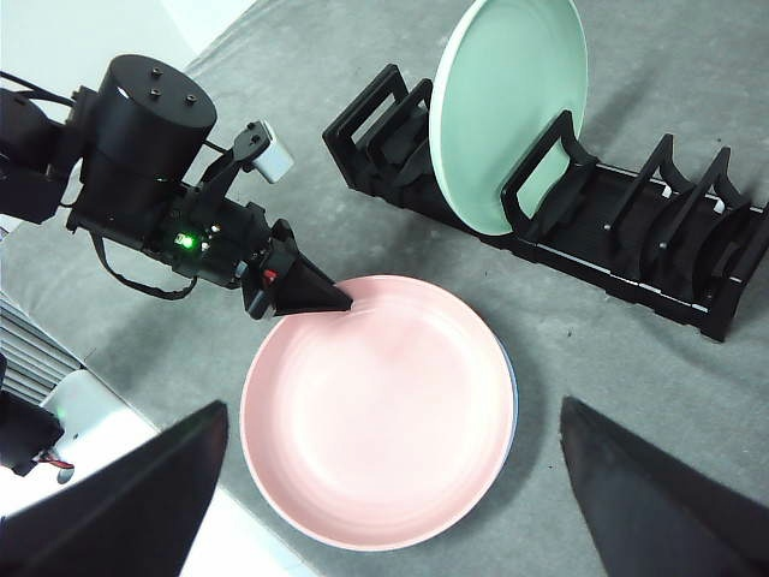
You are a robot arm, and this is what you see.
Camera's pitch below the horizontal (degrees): 51°
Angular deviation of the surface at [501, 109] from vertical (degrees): 6°
